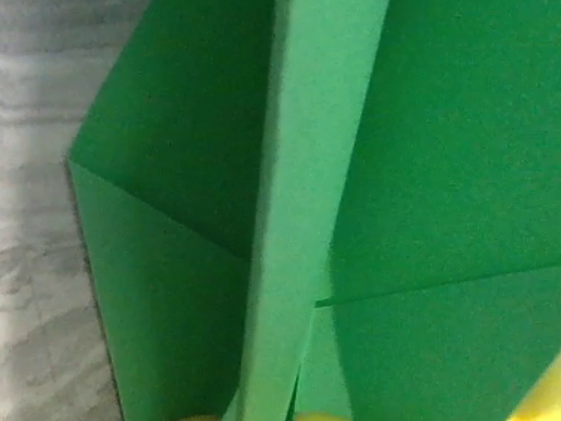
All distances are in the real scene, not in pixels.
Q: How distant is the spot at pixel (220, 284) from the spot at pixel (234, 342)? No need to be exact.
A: It's about 1cm.
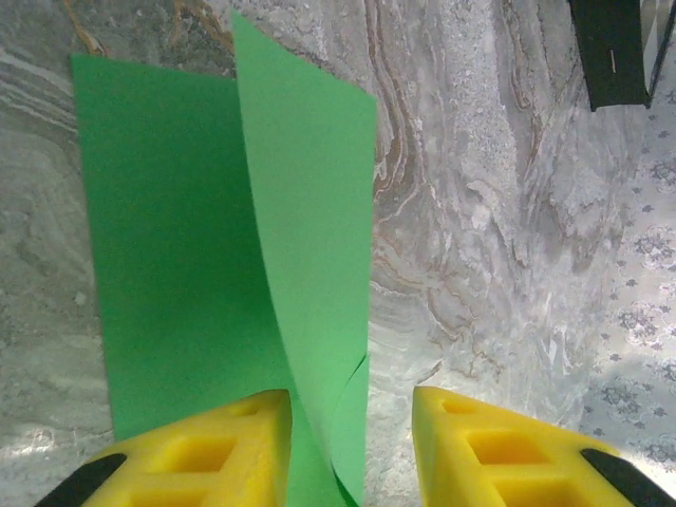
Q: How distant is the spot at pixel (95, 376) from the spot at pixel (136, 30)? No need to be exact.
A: It's about 8cm.
